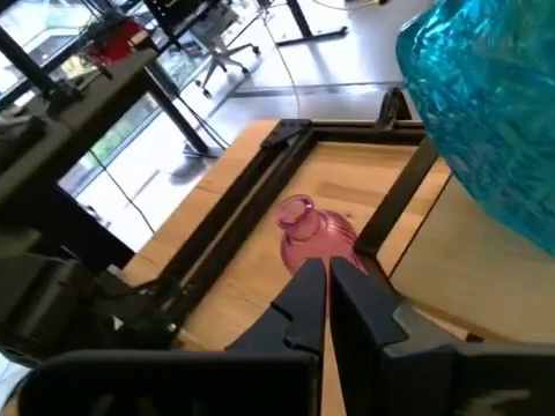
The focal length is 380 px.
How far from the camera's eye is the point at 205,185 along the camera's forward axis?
1.948 ft

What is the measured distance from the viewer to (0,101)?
239.7 cm

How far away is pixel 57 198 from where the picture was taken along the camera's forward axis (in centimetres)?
68.7

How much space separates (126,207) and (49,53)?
52.23 inches

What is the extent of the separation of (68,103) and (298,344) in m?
0.850

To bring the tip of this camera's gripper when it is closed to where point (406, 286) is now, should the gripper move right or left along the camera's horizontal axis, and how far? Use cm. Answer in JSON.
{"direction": "right", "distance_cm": 4.2}

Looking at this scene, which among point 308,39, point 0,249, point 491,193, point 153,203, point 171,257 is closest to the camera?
point 491,193

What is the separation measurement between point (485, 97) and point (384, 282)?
80 mm

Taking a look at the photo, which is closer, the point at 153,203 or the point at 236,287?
the point at 236,287

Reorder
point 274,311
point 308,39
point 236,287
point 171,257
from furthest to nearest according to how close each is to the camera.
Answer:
1. point 308,39
2. point 171,257
3. point 236,287
4. point 274,311

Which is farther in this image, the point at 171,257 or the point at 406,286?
the point at 171,257

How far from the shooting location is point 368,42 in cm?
257.9

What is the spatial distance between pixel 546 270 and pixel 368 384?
4.38 inches

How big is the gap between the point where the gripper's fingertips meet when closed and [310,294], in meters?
0.030

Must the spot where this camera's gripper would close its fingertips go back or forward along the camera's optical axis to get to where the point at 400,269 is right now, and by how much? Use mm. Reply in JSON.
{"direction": "forward", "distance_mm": 58}

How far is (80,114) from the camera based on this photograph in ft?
2.316

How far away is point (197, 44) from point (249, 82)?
53.2cm

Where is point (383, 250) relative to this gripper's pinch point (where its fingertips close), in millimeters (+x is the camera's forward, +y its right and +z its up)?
(61, 34, -1)

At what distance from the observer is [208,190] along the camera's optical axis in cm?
57.9

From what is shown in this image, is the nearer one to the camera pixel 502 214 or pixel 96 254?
pixel 502 214

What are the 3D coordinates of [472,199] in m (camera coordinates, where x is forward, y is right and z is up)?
(0.170, 0.090, 0.004)

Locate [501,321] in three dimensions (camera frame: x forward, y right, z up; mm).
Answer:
(134, 82, -42)

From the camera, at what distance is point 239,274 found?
1.423ft

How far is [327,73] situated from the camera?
8.384ft

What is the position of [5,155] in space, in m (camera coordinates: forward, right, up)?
(0.668, -0.479, 0.092)

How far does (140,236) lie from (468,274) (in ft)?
7.829

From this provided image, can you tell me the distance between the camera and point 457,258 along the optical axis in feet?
0.514
